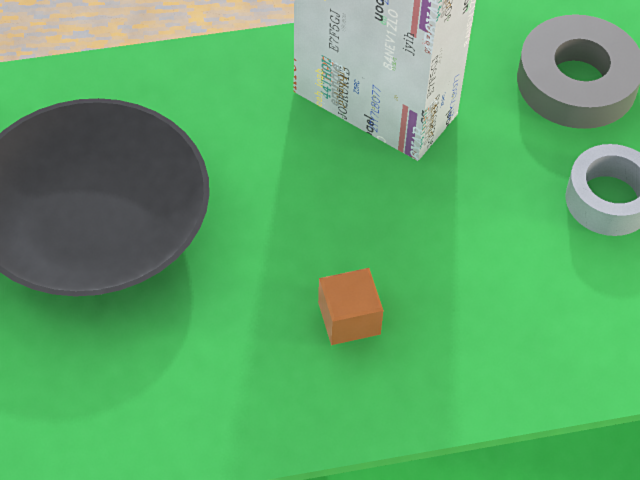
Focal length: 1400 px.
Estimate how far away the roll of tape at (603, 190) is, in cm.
78.0
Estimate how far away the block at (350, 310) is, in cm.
71.0
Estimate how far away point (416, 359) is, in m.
0.71
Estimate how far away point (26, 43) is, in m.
2.43
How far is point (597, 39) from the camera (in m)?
0.80
